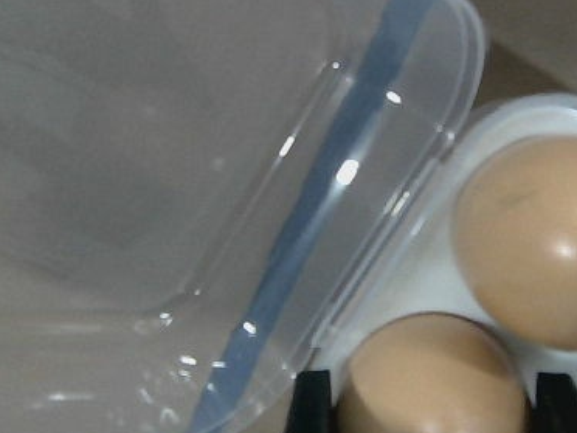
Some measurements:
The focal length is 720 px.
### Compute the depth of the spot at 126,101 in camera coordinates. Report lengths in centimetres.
approximately 18.1 cm

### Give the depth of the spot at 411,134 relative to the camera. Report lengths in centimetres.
approximately 16.9 cm

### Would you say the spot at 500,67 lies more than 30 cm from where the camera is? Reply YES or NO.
NO

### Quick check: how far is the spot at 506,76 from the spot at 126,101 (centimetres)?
approximately 9.4 cm

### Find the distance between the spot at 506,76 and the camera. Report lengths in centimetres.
approximately 17.1 cm

